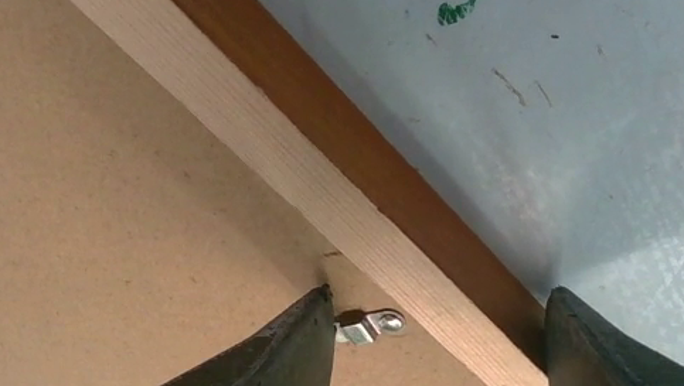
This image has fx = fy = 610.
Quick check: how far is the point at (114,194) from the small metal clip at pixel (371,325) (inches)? Close to 2.7 inches.
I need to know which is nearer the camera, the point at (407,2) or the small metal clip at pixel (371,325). The point at (407,2) is the nearer one.
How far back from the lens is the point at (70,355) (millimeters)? Around 195 millimeters.
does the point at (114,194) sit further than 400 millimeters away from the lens No.
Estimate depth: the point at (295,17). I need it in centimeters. About 12.2 centimeters from the camera.
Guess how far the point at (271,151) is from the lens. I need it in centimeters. 11.8 centimeters.
